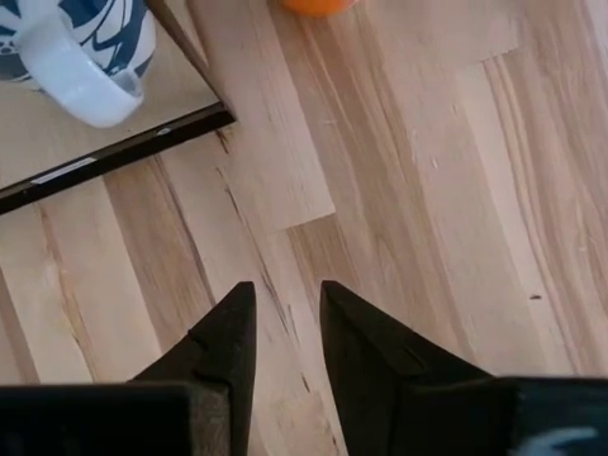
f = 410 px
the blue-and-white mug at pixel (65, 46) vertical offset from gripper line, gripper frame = Up by 6.4 cm.
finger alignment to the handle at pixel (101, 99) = Left by 5.7 cm; up by 4.9 cm.
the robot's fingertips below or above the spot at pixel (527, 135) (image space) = Below.
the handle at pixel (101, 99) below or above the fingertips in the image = Above.
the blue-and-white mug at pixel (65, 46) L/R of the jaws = Left.
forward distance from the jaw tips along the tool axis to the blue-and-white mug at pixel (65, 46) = 3.0 cm.
